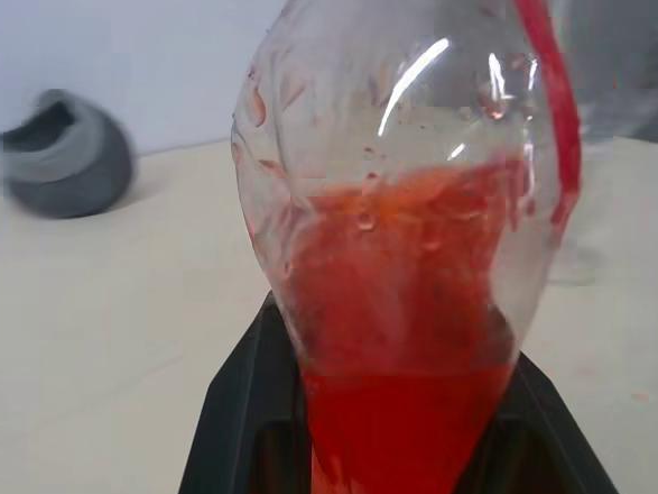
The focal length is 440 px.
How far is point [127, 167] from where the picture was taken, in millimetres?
Around 395 millimetres.
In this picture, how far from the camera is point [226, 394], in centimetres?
Around 6.2 centimetres.
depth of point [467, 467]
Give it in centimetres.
Around 6.4 centimetres.
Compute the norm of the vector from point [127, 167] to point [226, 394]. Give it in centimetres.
Around 38.4 centimetres.
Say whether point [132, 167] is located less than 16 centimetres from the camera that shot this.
No.
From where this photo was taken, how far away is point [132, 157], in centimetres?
Around 40.3 centimetres.
